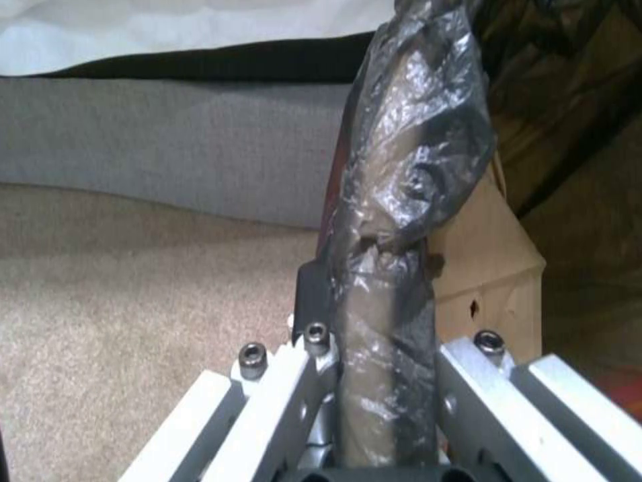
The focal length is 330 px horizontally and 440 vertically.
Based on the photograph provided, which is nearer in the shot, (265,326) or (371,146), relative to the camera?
(371,146)

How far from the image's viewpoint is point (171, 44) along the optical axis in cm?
30.7

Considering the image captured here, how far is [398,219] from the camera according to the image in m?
0.106

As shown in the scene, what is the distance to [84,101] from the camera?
1.366ft

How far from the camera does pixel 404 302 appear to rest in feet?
0.335

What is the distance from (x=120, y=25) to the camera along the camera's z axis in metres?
0.279

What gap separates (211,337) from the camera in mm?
446

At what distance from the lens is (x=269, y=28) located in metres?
0.299

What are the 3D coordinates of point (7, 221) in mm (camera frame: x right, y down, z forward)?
(-471, -22, 486)

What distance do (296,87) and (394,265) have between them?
0.330m

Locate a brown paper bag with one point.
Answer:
(495, 274)

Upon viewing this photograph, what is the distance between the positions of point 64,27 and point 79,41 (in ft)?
0.039

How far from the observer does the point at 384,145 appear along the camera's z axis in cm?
11.0

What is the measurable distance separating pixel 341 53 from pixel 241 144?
160 mm

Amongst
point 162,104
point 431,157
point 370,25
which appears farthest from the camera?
point 162,104

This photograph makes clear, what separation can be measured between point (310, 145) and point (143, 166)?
0.835 ft

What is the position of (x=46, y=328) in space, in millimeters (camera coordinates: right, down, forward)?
(-361, 86, 424)

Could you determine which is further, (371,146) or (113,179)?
(113,179)
